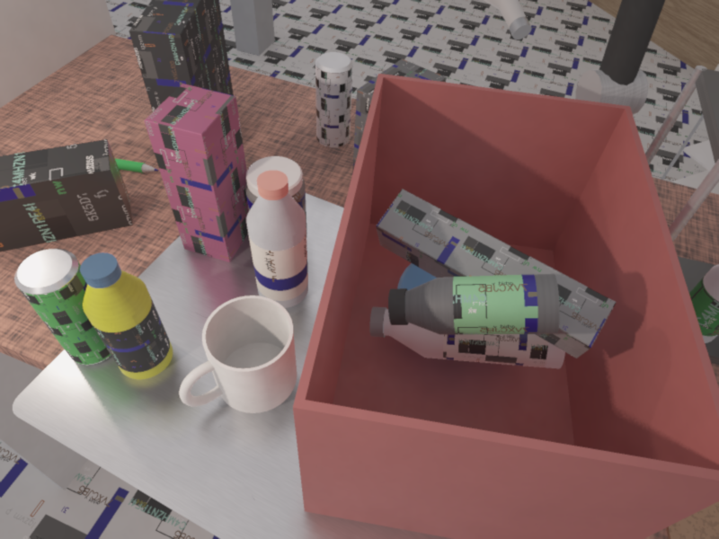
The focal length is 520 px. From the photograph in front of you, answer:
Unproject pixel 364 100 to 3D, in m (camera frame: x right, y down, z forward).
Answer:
(0.006, -0.209, 0.640)

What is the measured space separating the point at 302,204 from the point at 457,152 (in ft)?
0.630

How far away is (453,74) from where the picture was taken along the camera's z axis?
2720 mm

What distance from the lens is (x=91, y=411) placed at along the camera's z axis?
0.524m

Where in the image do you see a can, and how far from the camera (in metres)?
(61, 303), 0.472 metres

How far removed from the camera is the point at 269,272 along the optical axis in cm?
56.7

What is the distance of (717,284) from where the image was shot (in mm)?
546

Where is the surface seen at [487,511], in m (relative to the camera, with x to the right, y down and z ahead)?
(0.097, 0.184, 0.394)

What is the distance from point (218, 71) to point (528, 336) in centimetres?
56.7

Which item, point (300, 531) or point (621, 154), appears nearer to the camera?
point (300, 531)

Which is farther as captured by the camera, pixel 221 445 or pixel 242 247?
pixel 242 247

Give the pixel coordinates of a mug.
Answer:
(246,345)

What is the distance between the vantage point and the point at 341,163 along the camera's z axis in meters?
0.792

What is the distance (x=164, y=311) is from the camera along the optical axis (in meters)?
0.605

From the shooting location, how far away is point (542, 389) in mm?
562

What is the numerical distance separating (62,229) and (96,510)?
96.1cm

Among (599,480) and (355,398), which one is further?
(355,398)

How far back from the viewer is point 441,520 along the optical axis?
1.410ft

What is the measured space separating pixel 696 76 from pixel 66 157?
696 mm

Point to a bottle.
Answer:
[480, 304]
